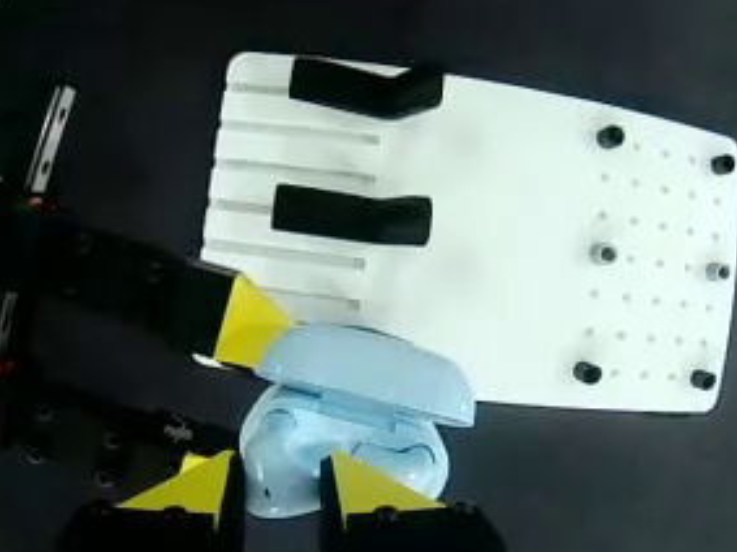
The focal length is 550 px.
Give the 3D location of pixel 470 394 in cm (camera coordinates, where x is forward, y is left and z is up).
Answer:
(11.6, -2.2, -2.5)

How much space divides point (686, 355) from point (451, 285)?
14.7 centimetres

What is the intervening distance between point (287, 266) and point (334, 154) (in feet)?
0.191

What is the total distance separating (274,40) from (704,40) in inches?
10.36

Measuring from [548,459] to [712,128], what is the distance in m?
0.214

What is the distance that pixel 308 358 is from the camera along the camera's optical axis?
4.49 inches

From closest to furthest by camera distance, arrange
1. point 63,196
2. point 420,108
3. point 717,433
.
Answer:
1. point 420,108
2. point 63,196
3. point 717,433

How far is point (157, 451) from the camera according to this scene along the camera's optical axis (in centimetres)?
12.7

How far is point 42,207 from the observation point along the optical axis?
0.396ft

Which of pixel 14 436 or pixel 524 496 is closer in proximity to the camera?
pixel 14 436

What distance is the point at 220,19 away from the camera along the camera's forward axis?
26.1cm

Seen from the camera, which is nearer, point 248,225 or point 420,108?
point 420,108

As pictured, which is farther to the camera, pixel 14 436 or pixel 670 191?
pixel 670 191

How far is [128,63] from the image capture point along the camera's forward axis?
259 millimetres

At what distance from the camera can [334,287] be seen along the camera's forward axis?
0.262m

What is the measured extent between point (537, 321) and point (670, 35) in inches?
7.63

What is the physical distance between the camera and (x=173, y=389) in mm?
263

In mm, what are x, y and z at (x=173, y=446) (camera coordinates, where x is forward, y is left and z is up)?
(129, 48, -44)

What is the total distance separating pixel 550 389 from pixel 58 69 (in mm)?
317

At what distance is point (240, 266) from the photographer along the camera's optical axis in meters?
0.259

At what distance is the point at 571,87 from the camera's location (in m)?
0.271

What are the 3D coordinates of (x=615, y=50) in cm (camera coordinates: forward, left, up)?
(27.3, -14.4, 12.5)

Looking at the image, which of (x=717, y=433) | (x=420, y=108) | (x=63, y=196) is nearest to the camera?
(x=420, y=108)
